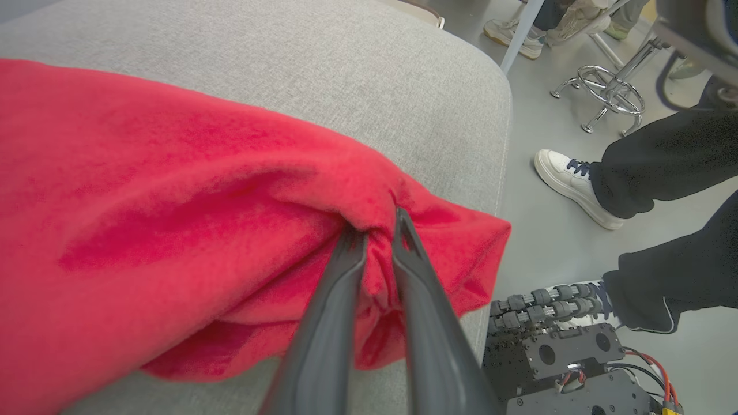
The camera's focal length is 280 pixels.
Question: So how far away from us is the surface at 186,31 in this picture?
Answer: Maybe 10.5 in.

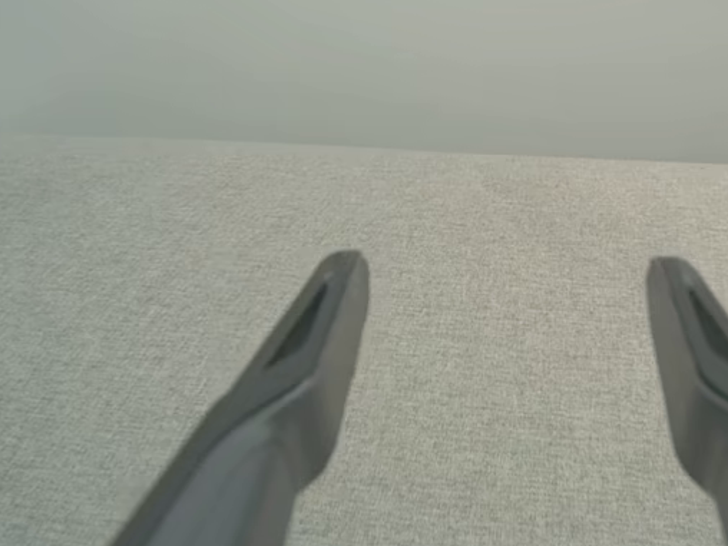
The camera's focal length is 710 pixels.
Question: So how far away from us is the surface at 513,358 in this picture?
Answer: Maybe 12.0 in.

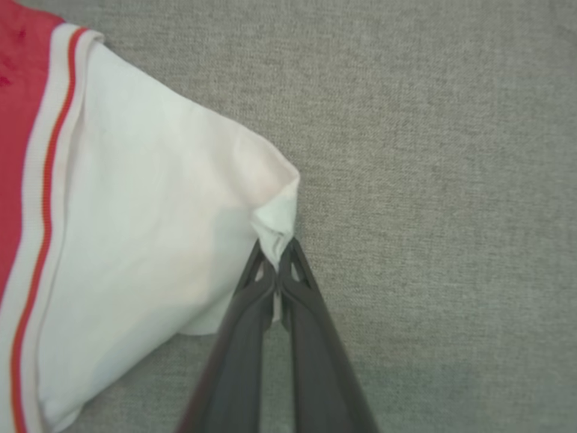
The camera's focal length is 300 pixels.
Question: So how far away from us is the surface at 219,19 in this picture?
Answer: Maybe 4.7 in.

